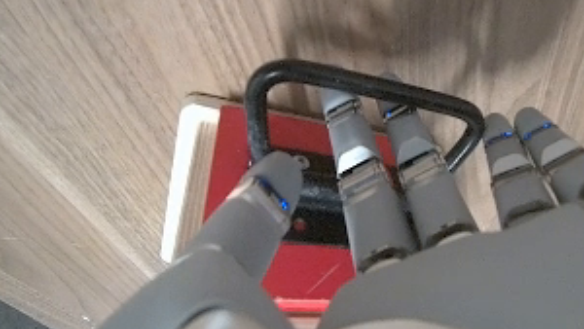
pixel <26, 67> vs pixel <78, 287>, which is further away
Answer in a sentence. It's pixel <78, 287>.
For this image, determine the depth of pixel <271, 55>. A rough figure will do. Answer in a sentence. That's 0.21m.
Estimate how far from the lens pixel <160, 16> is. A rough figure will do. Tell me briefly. About 0.20m.
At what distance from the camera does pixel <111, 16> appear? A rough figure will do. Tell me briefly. Around 0.20m.
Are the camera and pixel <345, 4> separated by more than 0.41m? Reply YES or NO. NO
